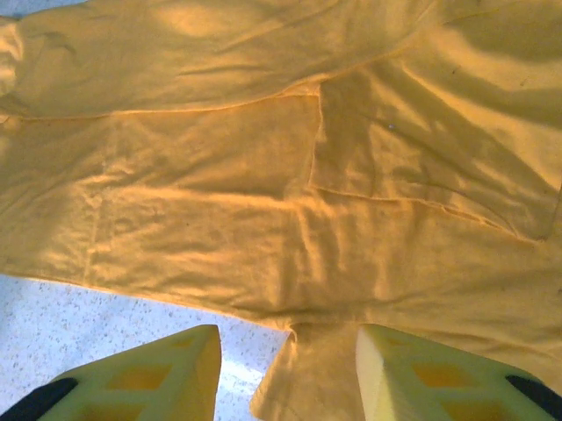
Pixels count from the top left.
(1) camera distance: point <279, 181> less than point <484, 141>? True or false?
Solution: False
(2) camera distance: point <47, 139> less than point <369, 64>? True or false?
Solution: False
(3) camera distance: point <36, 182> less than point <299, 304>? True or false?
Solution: False
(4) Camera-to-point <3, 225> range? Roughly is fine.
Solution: Around 39cm.
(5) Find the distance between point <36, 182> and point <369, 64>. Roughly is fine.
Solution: Estimated: 37cm.
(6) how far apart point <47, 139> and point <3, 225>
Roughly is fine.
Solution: The distance is about 11cm.
